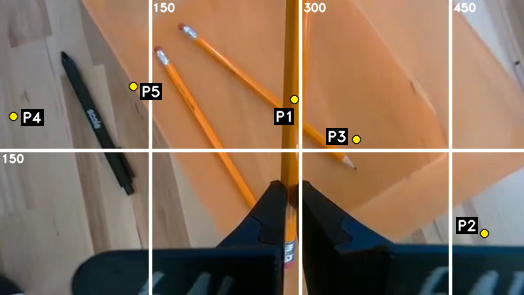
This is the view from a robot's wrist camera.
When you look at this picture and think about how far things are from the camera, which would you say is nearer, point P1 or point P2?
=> Point P1.
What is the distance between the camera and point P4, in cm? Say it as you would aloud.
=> Twenty-four centimetres.
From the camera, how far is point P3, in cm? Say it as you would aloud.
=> Twenty-one centimetres.
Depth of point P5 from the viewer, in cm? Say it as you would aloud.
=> Twenty-three centimetres.
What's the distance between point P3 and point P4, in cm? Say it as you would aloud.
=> Thirty-one centimetres.
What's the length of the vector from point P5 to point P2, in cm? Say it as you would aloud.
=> Thirty-one centimetres.
